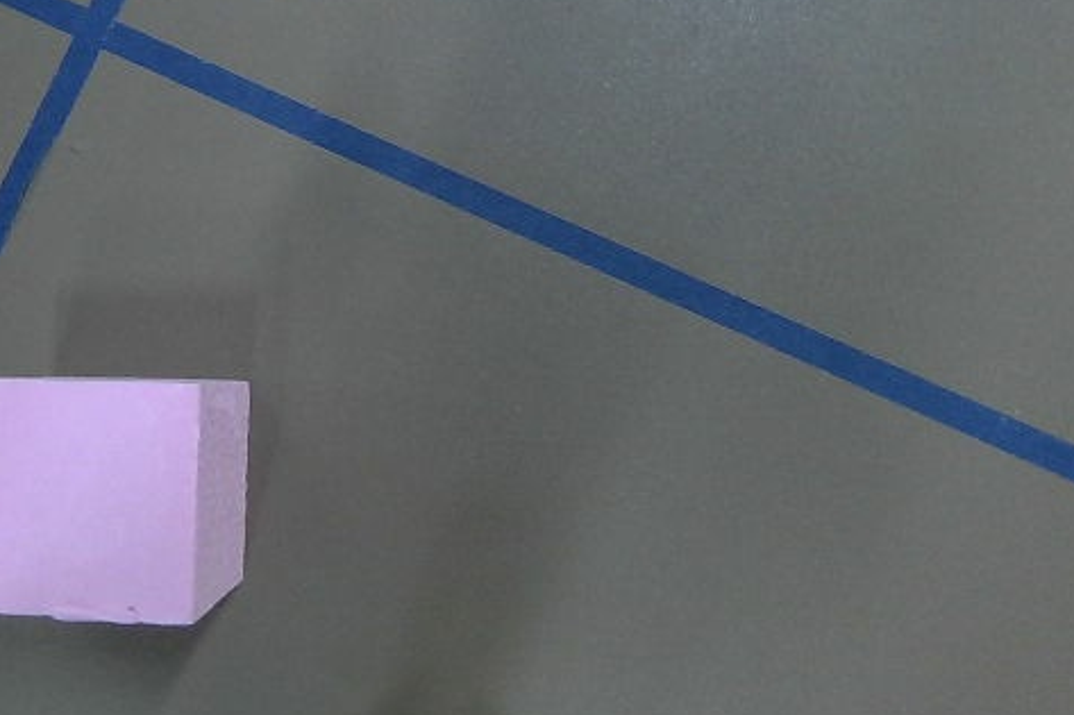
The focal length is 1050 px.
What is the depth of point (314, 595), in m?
0.320
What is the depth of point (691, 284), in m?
0.321
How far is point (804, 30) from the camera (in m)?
0.325
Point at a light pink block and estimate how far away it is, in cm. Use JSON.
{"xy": [103, 486], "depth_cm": 26.5}
